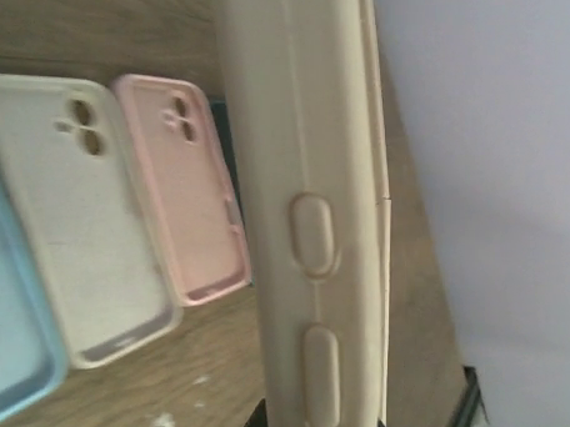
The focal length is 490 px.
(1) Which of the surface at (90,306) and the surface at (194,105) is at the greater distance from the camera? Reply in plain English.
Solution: My answer is the surface at (194,105).
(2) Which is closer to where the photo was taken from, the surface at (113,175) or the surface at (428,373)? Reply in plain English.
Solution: That's the surface at (113,175).
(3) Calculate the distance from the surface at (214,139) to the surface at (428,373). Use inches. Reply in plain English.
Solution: approx 18.3 inches
